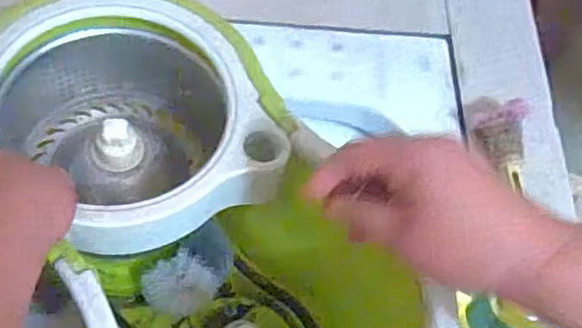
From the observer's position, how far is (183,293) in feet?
1.94

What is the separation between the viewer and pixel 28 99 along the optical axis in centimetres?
55.7

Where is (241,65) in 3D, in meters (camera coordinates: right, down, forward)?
(-0.044, -0.079, 0.513)

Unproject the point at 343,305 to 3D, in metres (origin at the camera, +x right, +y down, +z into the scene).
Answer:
(0.051, 0.148, 0.637)

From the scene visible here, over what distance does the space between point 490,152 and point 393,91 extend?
14.3 cm

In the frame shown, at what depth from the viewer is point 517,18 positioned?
0.91m

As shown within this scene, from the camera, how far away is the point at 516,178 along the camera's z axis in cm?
75.9

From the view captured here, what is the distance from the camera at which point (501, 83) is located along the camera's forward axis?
2.791ft

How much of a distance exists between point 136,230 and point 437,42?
56.5 centimetres

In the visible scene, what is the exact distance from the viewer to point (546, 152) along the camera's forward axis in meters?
0.80

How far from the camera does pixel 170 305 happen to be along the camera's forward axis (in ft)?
1.93

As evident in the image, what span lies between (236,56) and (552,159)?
1.508 ft

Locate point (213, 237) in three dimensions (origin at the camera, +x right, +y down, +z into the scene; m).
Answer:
(-0.079, 0.074, 0.600)

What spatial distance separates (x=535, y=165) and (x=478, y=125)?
0.261 feet

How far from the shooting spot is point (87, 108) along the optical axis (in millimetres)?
601

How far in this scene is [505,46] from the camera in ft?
2.90

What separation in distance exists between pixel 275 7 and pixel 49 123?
41.6cm
